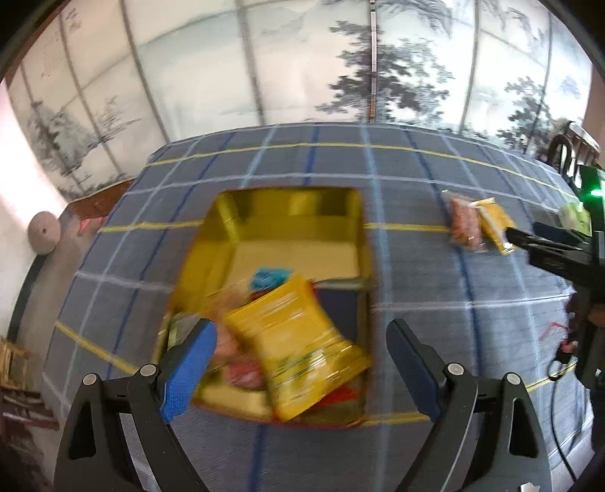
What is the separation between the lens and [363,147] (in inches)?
15.73

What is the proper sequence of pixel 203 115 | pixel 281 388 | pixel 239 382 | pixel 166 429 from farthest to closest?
1. pixel 203 115
2. pixel 239 382
3. pixel 281 388
4. pixel 166 429

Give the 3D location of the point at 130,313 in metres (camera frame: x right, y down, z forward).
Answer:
(-0.218, 0.072, 0.233)

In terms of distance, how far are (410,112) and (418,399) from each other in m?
1.079

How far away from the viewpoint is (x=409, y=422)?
0.482 ft

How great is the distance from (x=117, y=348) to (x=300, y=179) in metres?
0.355

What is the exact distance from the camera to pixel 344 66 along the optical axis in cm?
66.3

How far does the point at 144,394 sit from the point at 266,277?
171mm

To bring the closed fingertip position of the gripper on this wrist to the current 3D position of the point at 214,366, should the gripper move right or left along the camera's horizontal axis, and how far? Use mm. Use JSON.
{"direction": "left", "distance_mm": 70}

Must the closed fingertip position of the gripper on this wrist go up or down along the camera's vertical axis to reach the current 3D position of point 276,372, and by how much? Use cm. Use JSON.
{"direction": "down", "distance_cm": 4.3}

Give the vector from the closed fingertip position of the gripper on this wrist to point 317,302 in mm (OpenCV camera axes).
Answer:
(14, 5, 70)

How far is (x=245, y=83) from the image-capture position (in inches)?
29.71

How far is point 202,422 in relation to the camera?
161 mm

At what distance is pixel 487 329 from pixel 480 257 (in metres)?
0.097

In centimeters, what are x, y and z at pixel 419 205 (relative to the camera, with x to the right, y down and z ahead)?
(16.7, -7.3, 29.4)

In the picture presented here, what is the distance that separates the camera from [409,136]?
0.425m

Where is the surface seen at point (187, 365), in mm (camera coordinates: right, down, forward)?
(-43, 41, 74)

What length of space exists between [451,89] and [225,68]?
0.973m

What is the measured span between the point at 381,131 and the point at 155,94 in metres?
0.997

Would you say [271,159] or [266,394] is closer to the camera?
[266,394]

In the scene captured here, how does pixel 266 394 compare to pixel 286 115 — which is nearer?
pixel 266 394

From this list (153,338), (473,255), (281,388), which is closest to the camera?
(281,388)

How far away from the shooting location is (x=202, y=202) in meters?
0.342

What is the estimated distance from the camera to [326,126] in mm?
467

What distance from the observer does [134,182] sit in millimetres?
437

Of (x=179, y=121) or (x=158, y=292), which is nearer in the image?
(x=158, y=292)

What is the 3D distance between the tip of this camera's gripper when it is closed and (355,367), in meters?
0.063
